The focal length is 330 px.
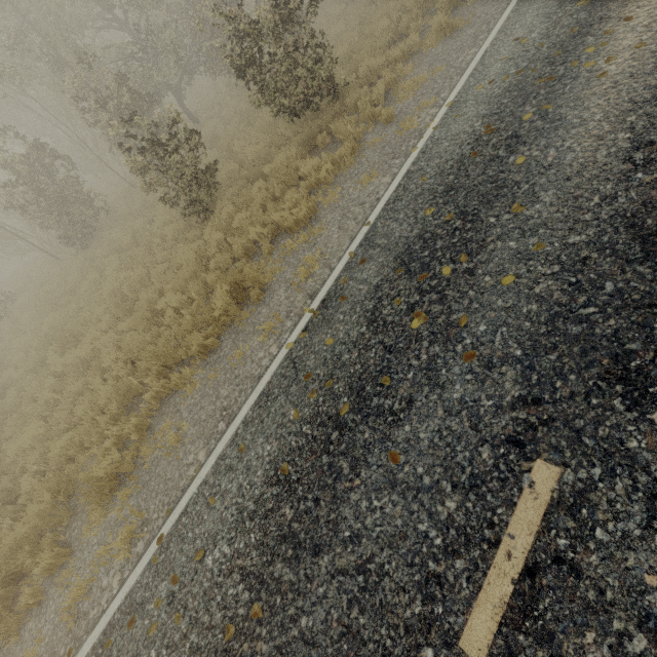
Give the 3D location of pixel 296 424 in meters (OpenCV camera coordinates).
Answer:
(-0.42, 1.25, 4.26)

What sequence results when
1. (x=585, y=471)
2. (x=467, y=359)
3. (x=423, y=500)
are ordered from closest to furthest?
(x=585, y=471) → (x=423, y=500) → (x=467, y=359)

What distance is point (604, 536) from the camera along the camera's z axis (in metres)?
2.32

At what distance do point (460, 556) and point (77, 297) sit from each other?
48.5 ft

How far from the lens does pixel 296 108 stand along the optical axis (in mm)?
8930

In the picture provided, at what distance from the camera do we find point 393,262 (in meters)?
4.89

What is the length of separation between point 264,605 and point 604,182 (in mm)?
5831

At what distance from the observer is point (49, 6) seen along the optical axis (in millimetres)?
12234

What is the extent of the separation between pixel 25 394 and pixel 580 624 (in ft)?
45.8

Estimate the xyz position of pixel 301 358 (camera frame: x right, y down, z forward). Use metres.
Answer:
(-0.40, 0.45, 4.88)

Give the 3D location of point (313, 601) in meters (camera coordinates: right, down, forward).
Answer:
(-0.14, 2.53, 3.05)

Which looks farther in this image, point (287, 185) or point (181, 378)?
point (287, 185)

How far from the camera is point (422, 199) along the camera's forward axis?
531 centimetres

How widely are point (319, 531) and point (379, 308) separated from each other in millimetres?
2754

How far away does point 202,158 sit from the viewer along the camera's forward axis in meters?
8.52

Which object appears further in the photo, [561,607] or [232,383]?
[232,383]

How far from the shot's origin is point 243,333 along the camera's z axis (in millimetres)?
6285

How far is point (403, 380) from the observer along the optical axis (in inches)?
148

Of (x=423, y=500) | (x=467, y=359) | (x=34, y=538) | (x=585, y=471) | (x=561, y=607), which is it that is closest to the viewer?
(x=561, y=607)

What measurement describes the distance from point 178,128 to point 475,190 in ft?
24.8

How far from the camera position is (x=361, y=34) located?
1180 centimetres

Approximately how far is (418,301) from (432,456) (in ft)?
6.31

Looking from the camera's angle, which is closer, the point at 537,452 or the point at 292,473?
the point at 537,452
